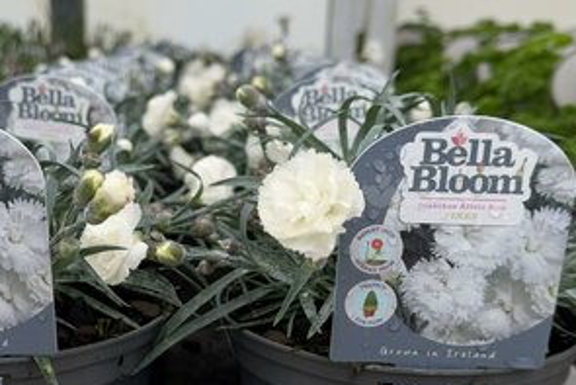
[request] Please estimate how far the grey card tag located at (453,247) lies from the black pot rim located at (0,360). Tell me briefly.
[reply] Estimated: 17.8 cm.
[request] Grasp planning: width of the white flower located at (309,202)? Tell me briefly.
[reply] Approximately 3.6 cm.
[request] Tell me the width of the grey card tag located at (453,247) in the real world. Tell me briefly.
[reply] About 8.9 cm.
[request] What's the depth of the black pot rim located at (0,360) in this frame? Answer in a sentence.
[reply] That's 48.2 cm.
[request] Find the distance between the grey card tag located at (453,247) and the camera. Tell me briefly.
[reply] 46.5 cm or so.
